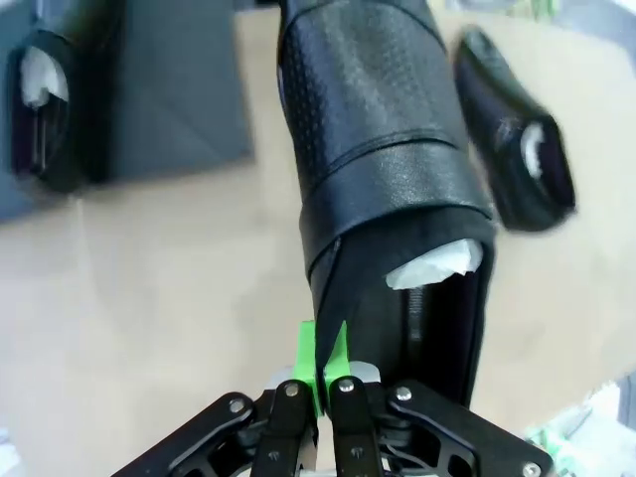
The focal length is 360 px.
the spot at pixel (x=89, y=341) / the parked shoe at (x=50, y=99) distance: 27.0 cm
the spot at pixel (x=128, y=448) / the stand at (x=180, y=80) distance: 42.2 cm
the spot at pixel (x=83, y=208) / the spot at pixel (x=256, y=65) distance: 26.2 cm
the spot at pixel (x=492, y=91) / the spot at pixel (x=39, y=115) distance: 46.7 cm
